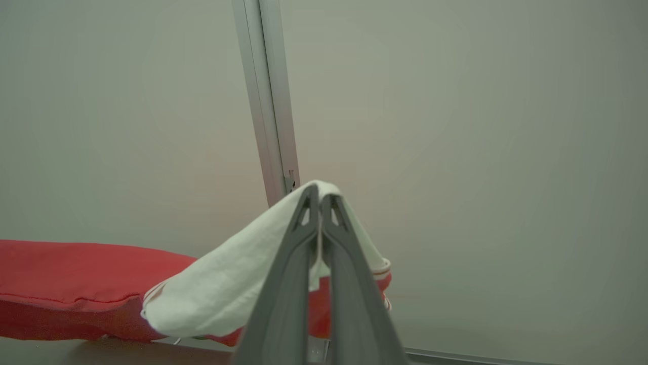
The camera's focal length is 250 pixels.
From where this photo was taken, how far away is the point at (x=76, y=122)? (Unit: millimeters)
469 mm
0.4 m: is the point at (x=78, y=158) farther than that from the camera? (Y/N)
Y
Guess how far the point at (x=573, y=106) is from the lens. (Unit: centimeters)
34.4 cm
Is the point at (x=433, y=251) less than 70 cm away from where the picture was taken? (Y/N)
Y
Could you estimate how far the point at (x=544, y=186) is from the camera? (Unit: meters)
0.396 m
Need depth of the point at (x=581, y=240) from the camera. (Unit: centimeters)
42.1 cm
